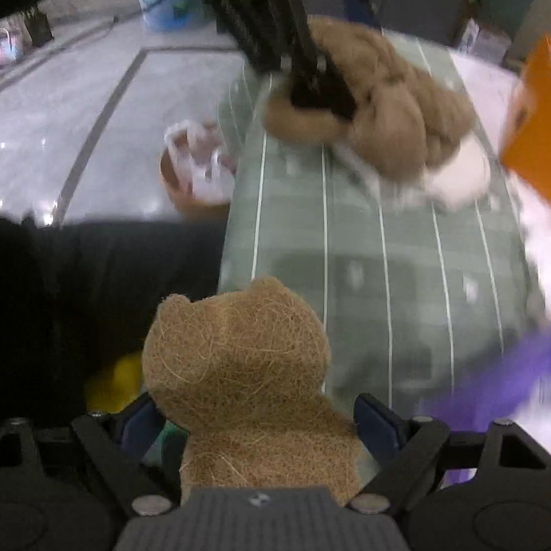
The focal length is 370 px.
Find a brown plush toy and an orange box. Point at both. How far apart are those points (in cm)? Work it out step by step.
Brown plush toy: pixel (236, 368), depth: about 12.6 cm
Orange box: pixel (550, 130), depth: about 23.3 cm
Difference in the image plane: about 32.5 cm
Depth difference = 23.3 - 12.6 = 10.7 cm
Total distance = sqrt(difference in the image plane^2 + depth difference^2) = sqrt(32.5^2 + 10.7^2) = 34.2 cm
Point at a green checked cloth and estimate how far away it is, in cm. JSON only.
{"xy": [417, 291], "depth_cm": 26.0}
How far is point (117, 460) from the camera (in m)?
0.070
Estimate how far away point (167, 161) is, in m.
0.938
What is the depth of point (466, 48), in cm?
124.0
